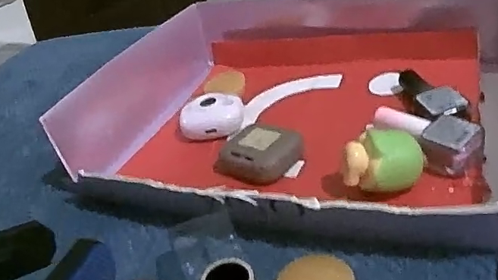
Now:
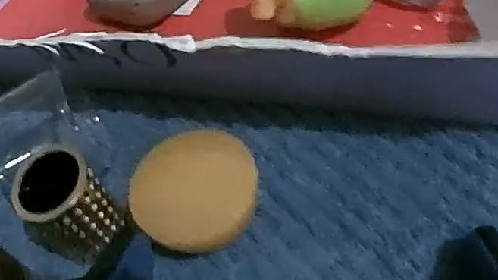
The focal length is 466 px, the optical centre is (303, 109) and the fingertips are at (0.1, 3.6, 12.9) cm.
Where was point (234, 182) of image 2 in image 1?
out of view
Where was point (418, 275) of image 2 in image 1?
out of view
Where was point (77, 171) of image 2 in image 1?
[248, 274]
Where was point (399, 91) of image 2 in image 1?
[438, 233]
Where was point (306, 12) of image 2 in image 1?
[381, 183]
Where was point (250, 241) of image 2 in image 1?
out of view
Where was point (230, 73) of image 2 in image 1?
[336, 222]
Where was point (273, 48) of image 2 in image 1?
[364, 209]
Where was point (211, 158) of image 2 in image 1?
[326, 270]
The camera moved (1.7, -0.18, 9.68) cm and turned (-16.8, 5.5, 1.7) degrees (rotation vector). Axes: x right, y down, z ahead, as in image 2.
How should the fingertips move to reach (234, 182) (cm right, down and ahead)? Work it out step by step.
In image 1: out of view, so can't triangulate
Depth ≈ 12.2 cm
Right of the camera = (x − centre x) × depth ÷ focal length = (234 − 303) × 12.2 ÷ 466 = -1.8 cm
Down from the camera = (y − centre y) × depth ÷ focal length = (182 − 109) × 12.2 ÷ 466 = 1.9 cm
From the fingertips = (right, down, depth) − fingertips = (-1.8, 1.9, 12.2) − (0.1, 3.6, 12.9) = (-1.9, -1.7, -0.7) cm
Between the fingers? no
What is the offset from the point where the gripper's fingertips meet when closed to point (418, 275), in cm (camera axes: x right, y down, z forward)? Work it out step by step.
In image 1: out of view, so can't triangulate
Depth ≈ 11.5 cm
Right of the camera ≈ 3.0 cm
Down from the camera ≈ 4.4 cm
From the fingertips = (right, down, depth) − fingertips = (3.0, 4.4, 11.5) − (0.1, 3.6, 12.9) = (2.9, 0.8, -1.4) cm
Between the fingers? maybe
